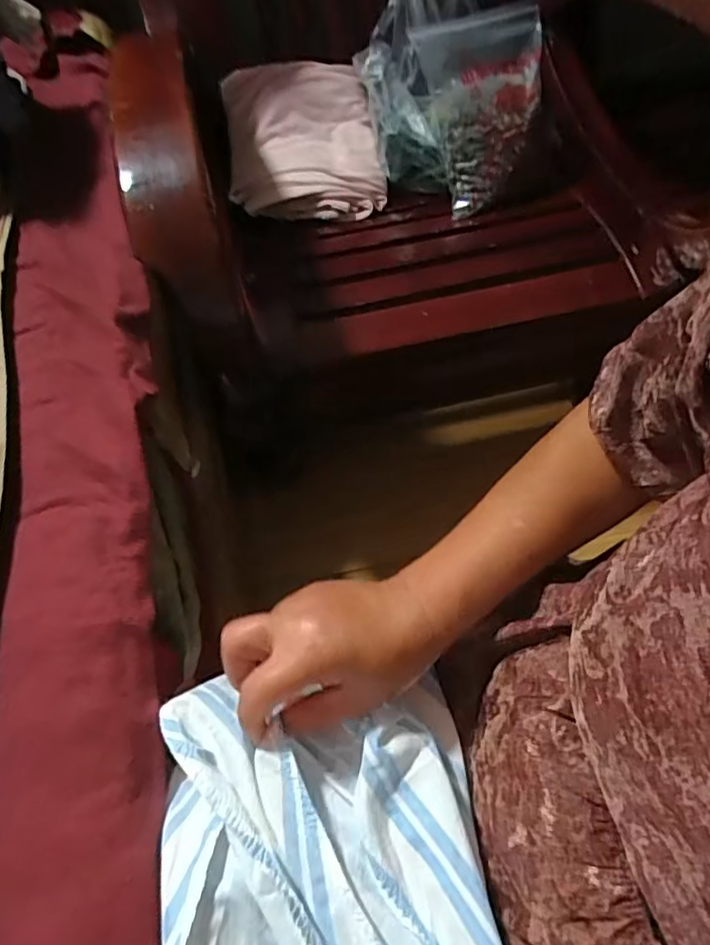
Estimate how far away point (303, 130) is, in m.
0.765
